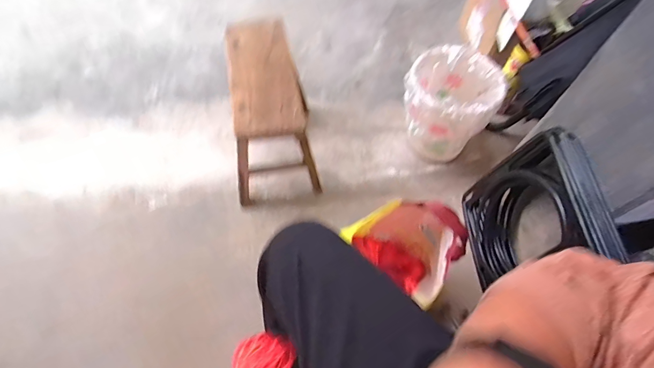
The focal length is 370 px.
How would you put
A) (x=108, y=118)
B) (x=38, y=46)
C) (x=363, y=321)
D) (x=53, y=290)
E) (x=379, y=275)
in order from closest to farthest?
1. (x=363, y=321)
2. (x=379, y=275)
3. (x=53, y=290)
4. (x=108, y=118)
5. (x=38, y=46)

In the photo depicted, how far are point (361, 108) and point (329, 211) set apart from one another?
0.36 m

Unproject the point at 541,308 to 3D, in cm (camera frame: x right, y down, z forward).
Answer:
(13.6, 7.9, 22.6)

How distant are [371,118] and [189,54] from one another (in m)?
0.63

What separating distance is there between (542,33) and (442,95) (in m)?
0.27

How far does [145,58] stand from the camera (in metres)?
1.24

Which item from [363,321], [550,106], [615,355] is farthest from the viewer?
[550,106]

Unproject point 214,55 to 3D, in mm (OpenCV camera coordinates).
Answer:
(-355, -405, 1210)

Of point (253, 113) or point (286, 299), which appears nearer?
point (286, 299)

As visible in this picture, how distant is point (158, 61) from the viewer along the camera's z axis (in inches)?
48.37

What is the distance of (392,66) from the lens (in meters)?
1.18

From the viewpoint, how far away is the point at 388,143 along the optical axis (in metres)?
1.07

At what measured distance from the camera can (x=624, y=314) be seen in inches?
9.04

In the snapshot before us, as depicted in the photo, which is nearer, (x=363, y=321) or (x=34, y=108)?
(x=363, y=321)

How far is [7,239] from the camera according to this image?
3.054 ft

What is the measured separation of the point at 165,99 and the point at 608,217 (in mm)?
1155

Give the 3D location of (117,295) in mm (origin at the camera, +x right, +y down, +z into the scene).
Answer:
(-482, 260, 859)

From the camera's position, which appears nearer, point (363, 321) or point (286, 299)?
point (363, 321)

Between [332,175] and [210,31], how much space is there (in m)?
0.69

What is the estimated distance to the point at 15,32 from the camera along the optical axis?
126.2 cm

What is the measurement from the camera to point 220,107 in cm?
111.6

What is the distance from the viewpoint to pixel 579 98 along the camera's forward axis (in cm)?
67.5

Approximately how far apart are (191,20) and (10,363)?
110.2 centimetres
